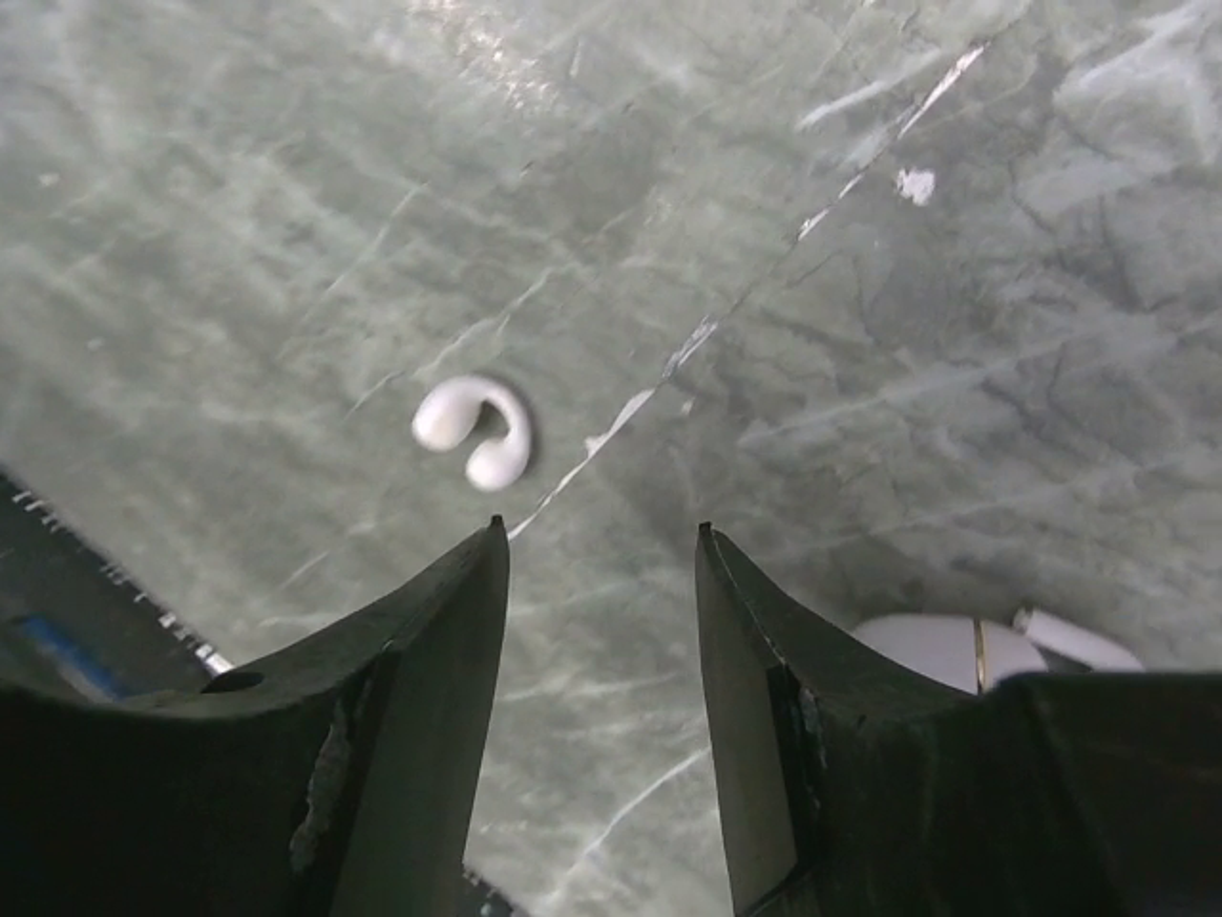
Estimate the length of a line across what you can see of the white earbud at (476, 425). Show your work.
Physical size ≈ 2.7 cm
Opposite edges: (431, 390), (526, 464)
Size in the image = √((526 − 431)² + (464 − 390)²) = 120 px
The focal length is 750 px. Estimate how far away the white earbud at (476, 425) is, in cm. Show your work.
Distance from the camera = focal length × physical size ÷ size in the image = 750 × 2.7 ÷ 120 = 16.9 cm
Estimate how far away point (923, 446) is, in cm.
15.0
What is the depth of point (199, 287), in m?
0.191
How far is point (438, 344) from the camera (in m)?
0.175
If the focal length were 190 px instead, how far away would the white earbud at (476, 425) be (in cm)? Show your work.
Distance from the camera = focal length × physical size ÷ size in the image = 190 × 2.7 ÷ 120 = 4.3 cm
